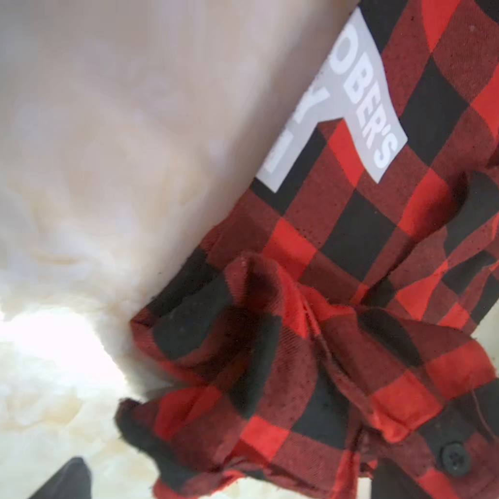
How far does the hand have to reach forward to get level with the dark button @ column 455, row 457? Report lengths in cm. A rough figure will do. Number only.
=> 4
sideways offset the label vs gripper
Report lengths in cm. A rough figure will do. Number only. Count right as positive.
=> 6
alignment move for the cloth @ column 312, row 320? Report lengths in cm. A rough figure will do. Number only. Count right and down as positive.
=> (4, -1)
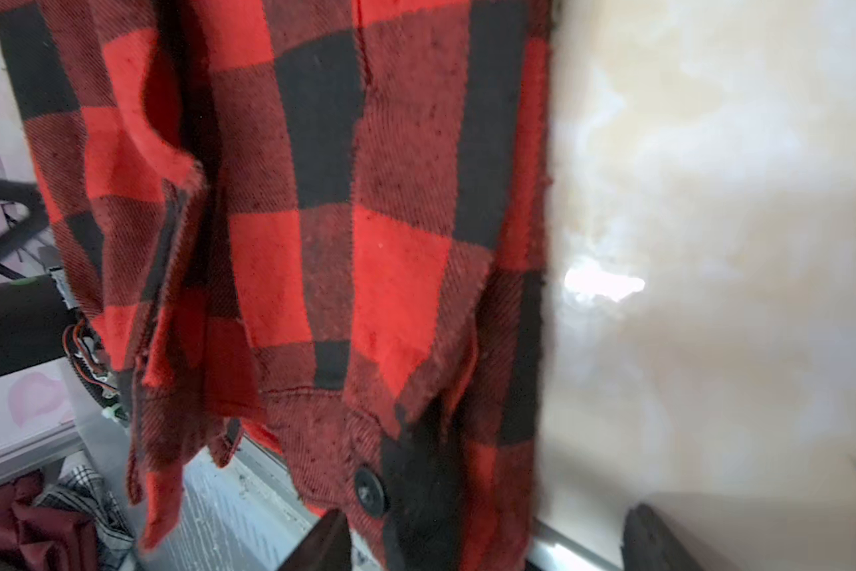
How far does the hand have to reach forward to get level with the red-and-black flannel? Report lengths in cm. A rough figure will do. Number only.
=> 7
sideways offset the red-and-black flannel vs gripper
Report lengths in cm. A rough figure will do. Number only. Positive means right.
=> -5
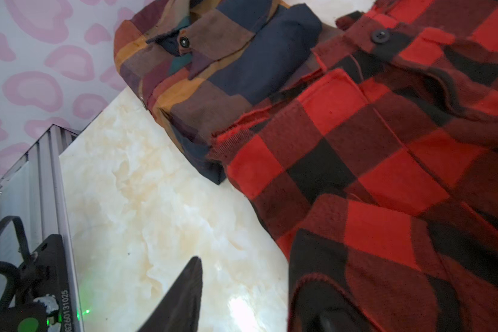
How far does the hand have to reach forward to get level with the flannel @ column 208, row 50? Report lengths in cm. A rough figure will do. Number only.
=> 19
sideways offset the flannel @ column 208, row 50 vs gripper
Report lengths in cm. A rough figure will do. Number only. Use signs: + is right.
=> -4
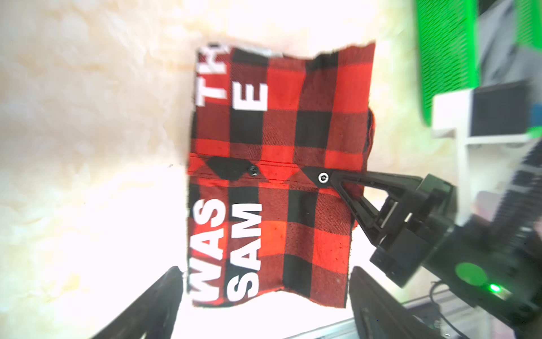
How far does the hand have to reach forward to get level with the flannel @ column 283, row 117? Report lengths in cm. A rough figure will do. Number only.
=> 17
